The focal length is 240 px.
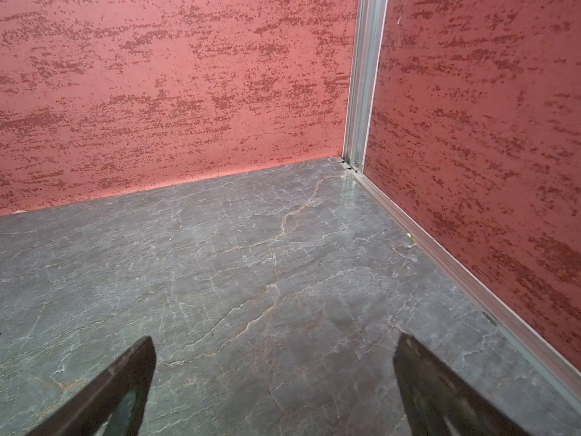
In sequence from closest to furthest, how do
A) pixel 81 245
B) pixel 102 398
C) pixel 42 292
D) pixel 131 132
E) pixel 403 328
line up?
pixel 102 398, pixel 403 328, pixel 42 292, pixel 81 245, pixel 131 132

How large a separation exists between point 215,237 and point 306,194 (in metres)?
0.152

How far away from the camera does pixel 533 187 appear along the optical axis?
0.810ft

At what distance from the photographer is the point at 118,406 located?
3.03 inches

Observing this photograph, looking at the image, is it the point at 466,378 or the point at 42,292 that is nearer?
the point at 466,378

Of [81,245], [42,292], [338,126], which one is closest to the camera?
[42,292]

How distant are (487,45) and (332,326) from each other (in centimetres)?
30.0

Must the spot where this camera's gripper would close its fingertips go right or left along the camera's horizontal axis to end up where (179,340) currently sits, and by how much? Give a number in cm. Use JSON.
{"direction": "left", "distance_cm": 9.1}

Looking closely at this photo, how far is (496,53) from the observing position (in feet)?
0.828

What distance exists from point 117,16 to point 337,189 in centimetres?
37.8

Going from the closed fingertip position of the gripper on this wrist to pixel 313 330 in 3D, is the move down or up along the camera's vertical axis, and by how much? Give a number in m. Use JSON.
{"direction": "down", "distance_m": 0.045}

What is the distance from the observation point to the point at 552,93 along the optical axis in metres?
0.220

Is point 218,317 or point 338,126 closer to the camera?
point 218,317

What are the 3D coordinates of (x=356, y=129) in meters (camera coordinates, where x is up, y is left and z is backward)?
(0.157, -0.124, -0.475)

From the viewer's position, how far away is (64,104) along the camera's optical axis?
1.095ft

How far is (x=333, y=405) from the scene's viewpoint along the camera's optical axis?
181 millimetres

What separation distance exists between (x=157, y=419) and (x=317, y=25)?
48.9 centimetres

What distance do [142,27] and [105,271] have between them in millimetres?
308

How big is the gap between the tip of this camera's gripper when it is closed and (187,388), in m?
0.138

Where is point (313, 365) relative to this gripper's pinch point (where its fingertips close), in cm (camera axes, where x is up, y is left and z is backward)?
(-6.1, -2.7, -10.5)

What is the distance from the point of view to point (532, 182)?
0.248 meters

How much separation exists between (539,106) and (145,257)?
1.387ft

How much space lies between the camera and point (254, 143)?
0.457 metres

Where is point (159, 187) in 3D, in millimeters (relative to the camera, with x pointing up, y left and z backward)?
(55, 250, -447)

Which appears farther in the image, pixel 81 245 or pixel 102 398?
pixel 81 245

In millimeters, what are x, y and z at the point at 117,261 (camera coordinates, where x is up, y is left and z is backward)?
(-50, 213, -285)

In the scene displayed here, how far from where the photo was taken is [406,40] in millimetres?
349
